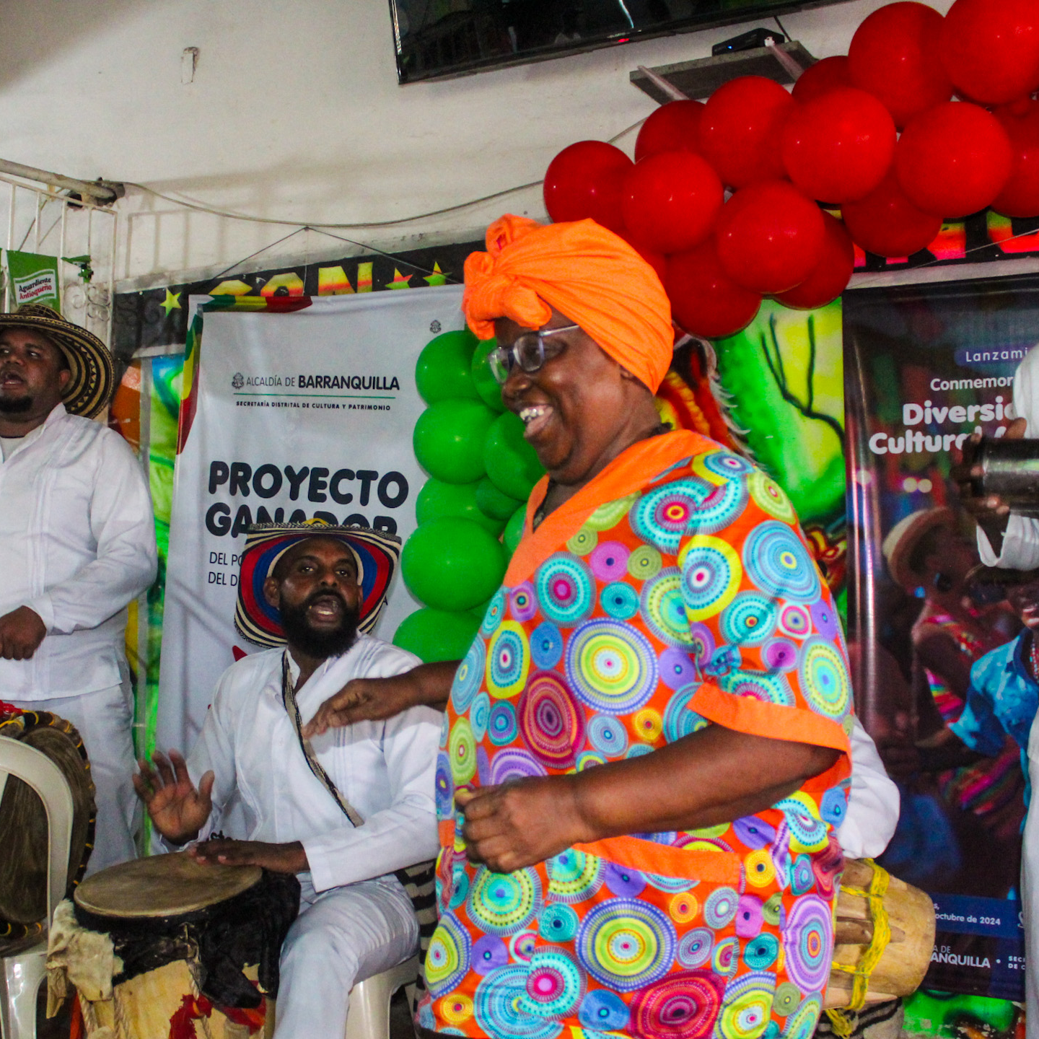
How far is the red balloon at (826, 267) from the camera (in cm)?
340.0
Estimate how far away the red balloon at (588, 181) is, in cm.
349.0
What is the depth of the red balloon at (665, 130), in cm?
347.7
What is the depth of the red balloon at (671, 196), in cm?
316.6
